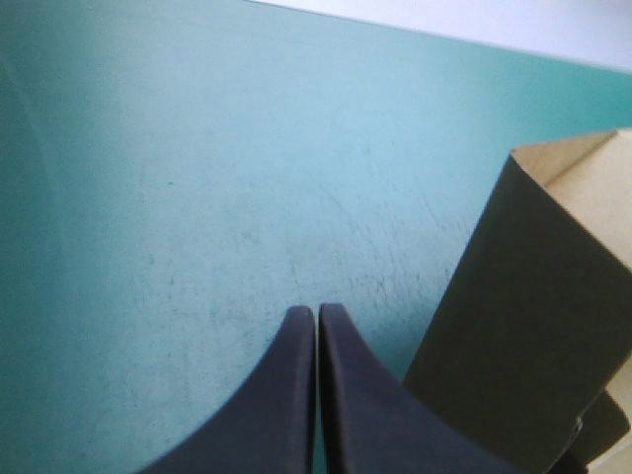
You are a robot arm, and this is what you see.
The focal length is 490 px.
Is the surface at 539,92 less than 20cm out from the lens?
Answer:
no
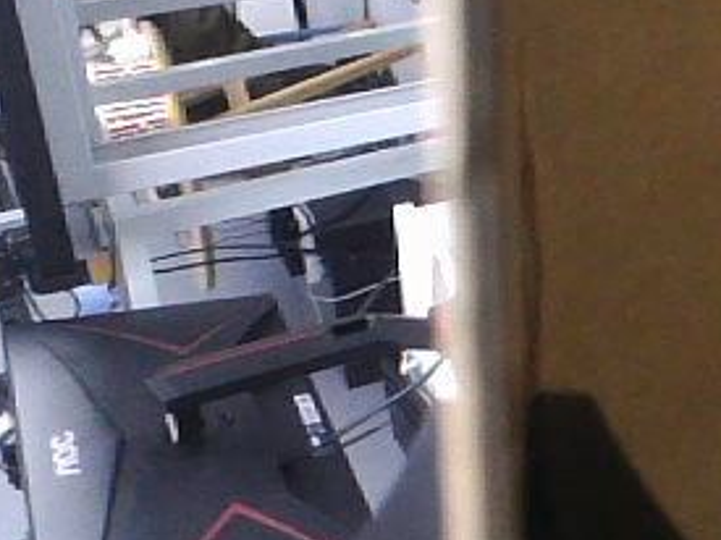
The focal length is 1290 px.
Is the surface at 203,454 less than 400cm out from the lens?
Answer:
yes
